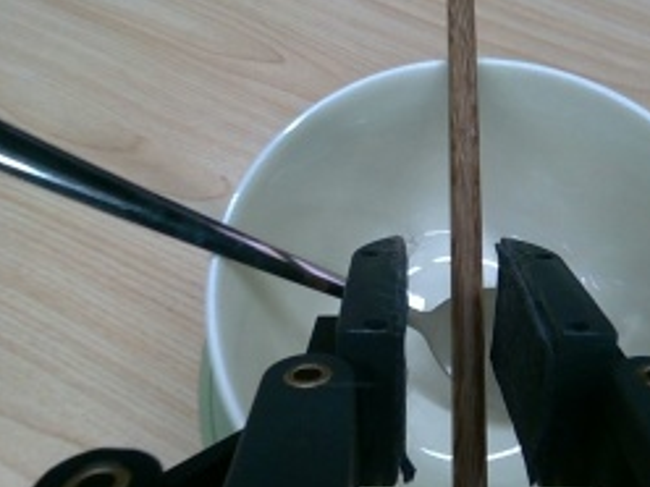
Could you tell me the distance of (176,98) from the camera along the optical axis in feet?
0.796

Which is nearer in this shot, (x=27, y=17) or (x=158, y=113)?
(x=158, y=113)

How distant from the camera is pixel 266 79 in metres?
0.242

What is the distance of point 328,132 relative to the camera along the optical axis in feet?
0.480

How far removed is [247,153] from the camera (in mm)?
226

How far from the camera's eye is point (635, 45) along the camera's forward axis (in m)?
0.232

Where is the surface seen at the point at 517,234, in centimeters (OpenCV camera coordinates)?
(6.1, -0.3, 17.2)

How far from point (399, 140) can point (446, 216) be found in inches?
1.25

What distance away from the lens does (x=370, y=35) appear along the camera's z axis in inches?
9.76

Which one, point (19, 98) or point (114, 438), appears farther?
point (19, 98)

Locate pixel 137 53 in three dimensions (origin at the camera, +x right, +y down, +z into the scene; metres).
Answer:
(-0.077, -0.079, 0.255)

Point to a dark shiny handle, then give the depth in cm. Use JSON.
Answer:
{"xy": [48, 163], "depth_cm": 11.2}

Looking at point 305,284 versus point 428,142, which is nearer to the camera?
point 305,284

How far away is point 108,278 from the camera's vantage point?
208mm

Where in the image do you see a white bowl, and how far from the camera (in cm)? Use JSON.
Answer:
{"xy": [638, 192], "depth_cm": 14.0}

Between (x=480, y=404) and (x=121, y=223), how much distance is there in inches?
6.41

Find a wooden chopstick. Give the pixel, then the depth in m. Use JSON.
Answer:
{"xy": [459, 113], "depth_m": 0.118}

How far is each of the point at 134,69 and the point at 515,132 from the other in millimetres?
167

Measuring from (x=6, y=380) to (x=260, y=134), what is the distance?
0.120 meters

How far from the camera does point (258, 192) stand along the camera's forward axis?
0.137m
